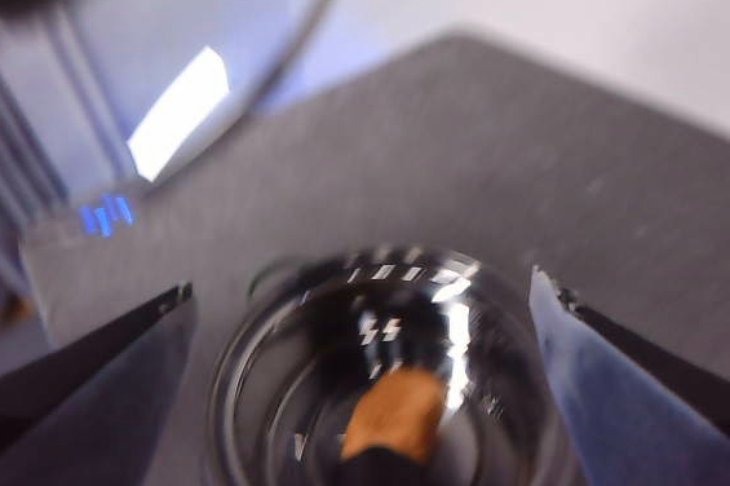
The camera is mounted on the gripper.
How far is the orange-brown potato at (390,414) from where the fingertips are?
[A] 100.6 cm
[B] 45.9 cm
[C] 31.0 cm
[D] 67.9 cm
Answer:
[C] 31.0 cm
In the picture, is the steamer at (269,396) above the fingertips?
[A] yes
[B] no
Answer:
[B] no
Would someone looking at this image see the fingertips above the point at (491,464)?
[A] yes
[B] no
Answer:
[A] yes
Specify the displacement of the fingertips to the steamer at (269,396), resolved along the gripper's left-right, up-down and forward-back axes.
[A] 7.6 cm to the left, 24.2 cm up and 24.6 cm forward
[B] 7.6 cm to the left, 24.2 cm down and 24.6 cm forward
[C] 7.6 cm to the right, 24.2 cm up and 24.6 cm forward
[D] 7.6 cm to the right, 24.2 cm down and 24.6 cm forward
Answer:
[B] 7.6 cm to the left, 24.2 cm down and 24.6 cm forward
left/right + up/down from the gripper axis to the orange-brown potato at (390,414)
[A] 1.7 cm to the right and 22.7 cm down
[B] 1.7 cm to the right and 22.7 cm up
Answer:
[A] 1.7 cm to the right and 22.7 cm down
